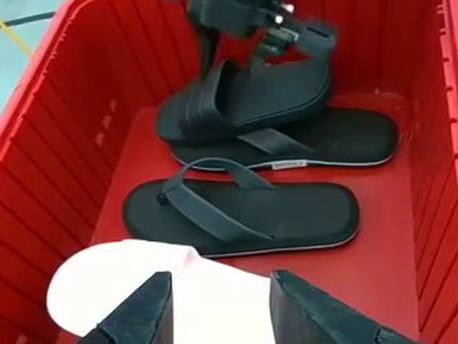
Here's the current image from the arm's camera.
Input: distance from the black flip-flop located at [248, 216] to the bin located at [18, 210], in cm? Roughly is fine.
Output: I'd say 26 centimetres.
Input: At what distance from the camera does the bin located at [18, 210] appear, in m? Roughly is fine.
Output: Somewhere near 0.48 metres.
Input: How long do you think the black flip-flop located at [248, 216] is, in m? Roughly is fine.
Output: I'd guess 0.29 metres.
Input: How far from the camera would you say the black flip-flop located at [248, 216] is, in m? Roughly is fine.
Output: 0.53 metres or so.
